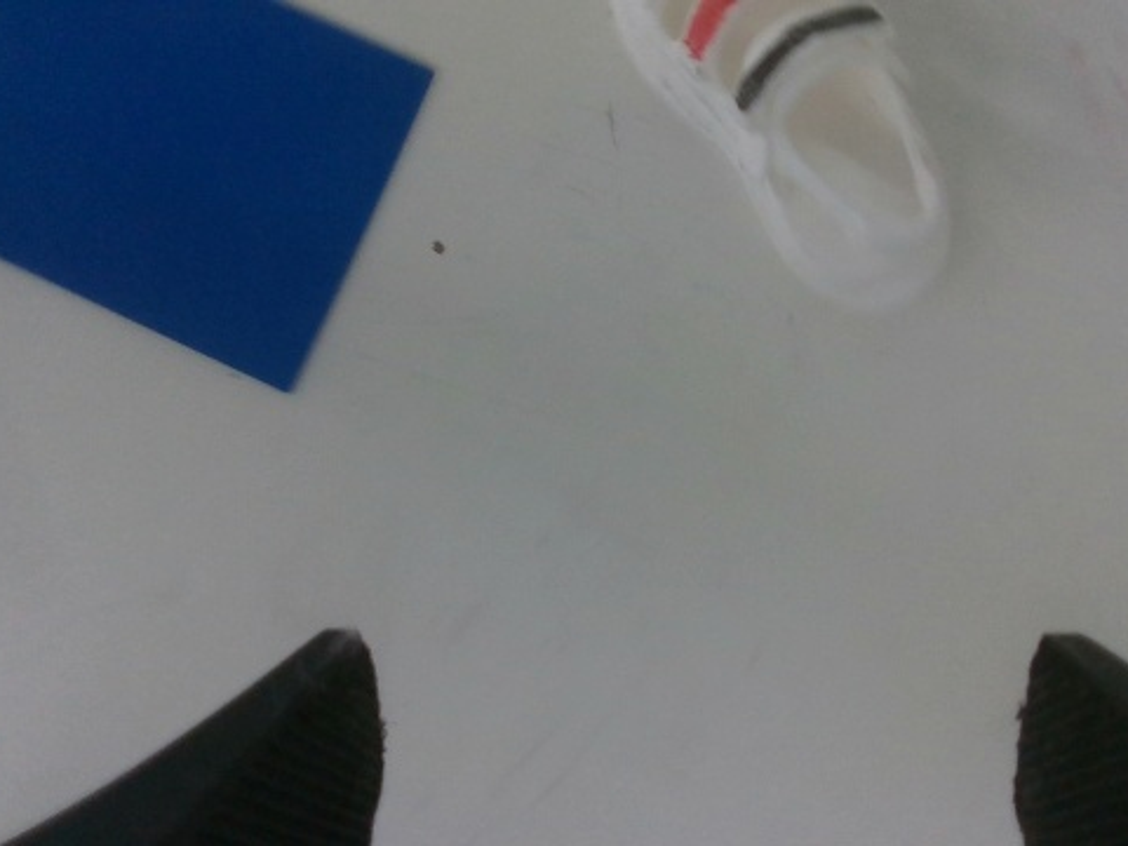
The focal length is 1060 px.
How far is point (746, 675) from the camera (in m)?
0.318
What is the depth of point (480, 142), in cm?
30.9
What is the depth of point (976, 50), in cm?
30.4
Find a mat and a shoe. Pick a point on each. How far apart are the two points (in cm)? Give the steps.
Mat: pixel (130, 163), depth ≈ 31.2 cm
Shoe: pixel (800, 118), depth ≈ 30.5 cm
Offset in the image plane ≈ 19.5 cm
Depth offset = 31.2 - 30.5 = 0.7 cm
Distance = √(offset in the image plane² + depth offset²) = √(19.5² + 0.7²) = 19.5 cm
